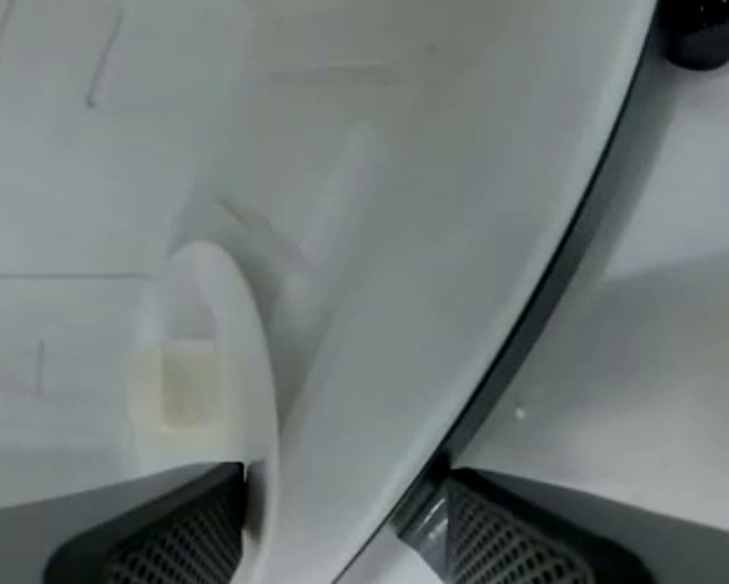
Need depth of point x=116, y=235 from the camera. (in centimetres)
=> 19.1 centimetres
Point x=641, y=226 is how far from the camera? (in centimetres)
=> 10.1 centimetres
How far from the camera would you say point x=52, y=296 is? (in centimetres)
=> 17.8 centimetres
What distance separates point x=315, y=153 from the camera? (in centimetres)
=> 12.3 centimetres
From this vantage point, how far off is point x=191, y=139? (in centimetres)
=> 19.4 centimetres
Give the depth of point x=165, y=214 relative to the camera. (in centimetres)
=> 20.3 centimetres
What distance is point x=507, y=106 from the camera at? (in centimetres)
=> 7.7 centimetres
